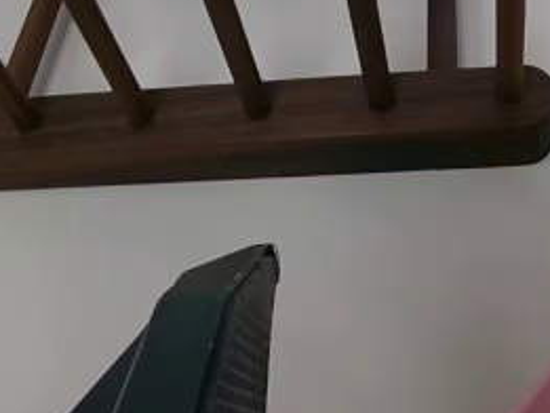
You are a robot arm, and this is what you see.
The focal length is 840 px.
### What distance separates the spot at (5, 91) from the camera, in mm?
About 243 millimeters.

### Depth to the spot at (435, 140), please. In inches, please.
About 9 inches.

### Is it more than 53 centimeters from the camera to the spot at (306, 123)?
Nope.

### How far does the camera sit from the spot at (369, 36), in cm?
About 21 centimeters.

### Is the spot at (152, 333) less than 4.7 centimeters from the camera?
Nope.

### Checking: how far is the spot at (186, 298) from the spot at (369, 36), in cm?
About 14 centimeters.

